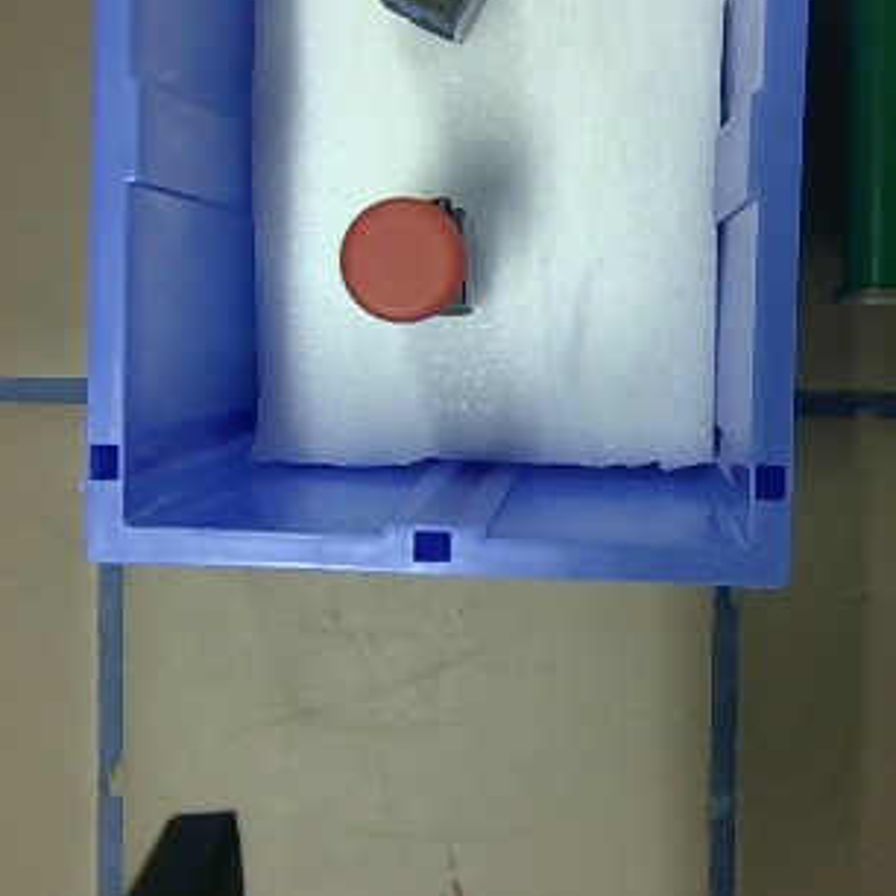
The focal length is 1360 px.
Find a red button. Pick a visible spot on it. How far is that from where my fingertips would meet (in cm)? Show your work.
Where the fingertips would meet: at (646, 843), depth ≈ 16.0 cm
Red button: at (405, 256), depth ≈ 41.2 cm
Forward = object depth - fingertip depth = 41.2 - 16.0 = 25.2 cm
Right of the fingertips ≈ -5.4 cm
Down from the fingertips ≈ -8.8 cm
Straight-line distance = √(forward² + right² + down²) = √(25.2² + (-5.4)² + (-8.8)²) = 27.2 cm
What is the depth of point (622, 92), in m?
0.488
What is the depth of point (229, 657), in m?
0.534
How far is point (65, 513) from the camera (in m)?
0.535
